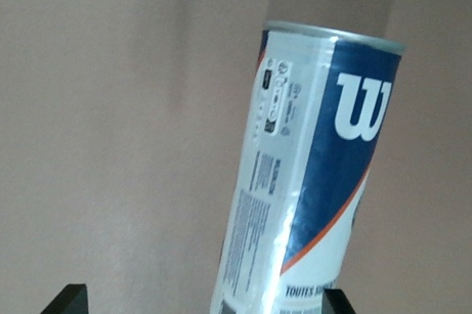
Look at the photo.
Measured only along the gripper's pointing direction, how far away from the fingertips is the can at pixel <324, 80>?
3.2 cm
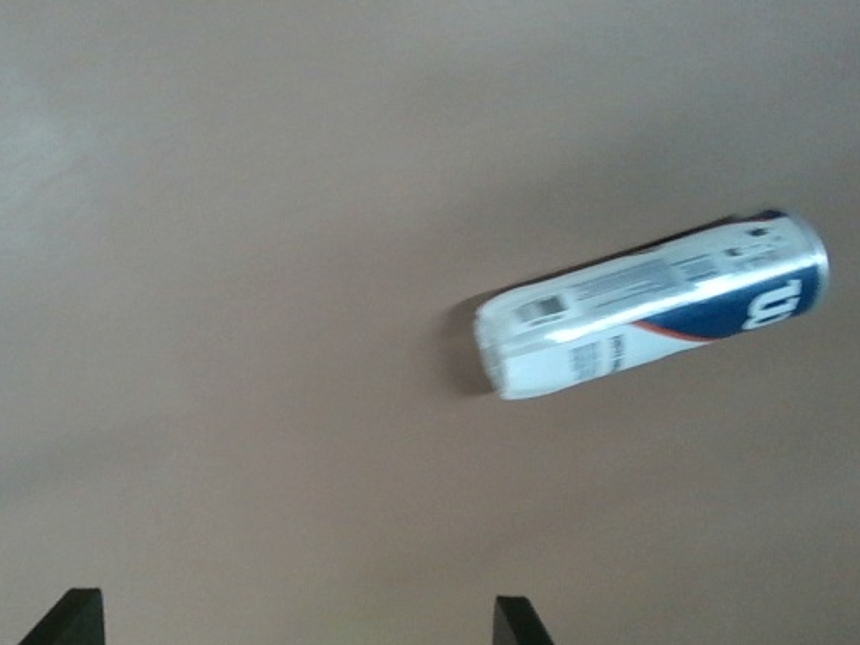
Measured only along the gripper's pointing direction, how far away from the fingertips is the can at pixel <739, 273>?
26.3 cm
